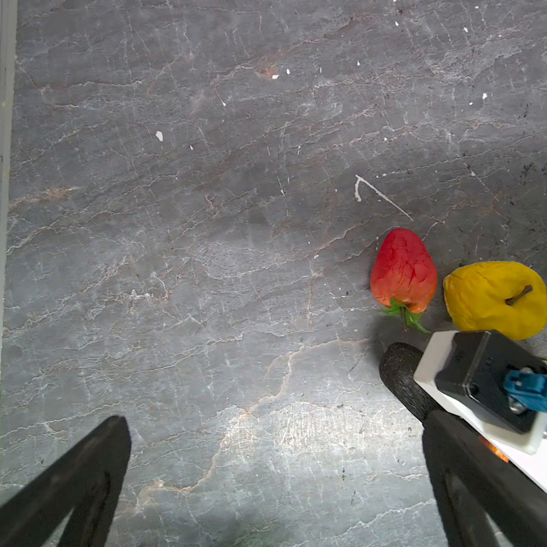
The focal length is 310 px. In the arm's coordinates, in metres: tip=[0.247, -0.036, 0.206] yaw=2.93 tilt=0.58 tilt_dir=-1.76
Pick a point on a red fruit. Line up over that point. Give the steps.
Red fruit: at (404, 270)
Going straight down, the gripper lands at: (277, 346)
Gap right in the image ≈ 0.105 m
Gap up in the image ≈ 0.063 m
Image right, in the arm's axes = (cos(yaw), sin(yaw)) = (cos(2.93), sin(2.93)) = (-0.978, 0.210)
Image up, in the arm's axes = (-sin(yaw), cos(yaw)) = (-0.210, -0.978)
Move = gap right × image right + gap up × image up = 0.105 × (-0.978, 0.210) + 0.063 × (-0.210, -0.978) = (-0.116, -0.040) m
New position = tip + move = (0.247, -0.036) + (-0.116, -0.040) = (0.131, -0.076) m
Distance to move = √((-0.116)² + (-0.040)²) = 0.123 m
Lined up to begin with (within 0.02 m)? 0.123 ≥ 0.02, so no
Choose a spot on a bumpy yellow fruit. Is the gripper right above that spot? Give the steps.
Bumpy yellow fruit: at (492, 301)
Going straight down, the gripper lands at: (277, 346)
Gap right in the image ≈ 0.168 m
Gap up in the image ≈ 0.039 m
Image right, in the arm's axes = (cos(yaw), sin(yaw)) = (cos(2.93), sin(2.93)) = (-0.978, 0.210)
Image up, in the arm's axes = (-sin(yaw), cos(yaw)) = (-0.210, -0.978)
Move = gap right × image right + gap up × image up = 0.168 × (-0.978, 0.210) + 0.039 × (-0.210, -0.978) = (-0.172, -0.003) m
New position = tip + move = (0.247, -0.036) + (-0.172, -0.003) = (0.075, -0.039) m
Distance to move = √((-0.172)² + (-0.003)²) = 0.172 m
Lined up (within 0.02 m)? 0.172 ≥ 0.02, so no
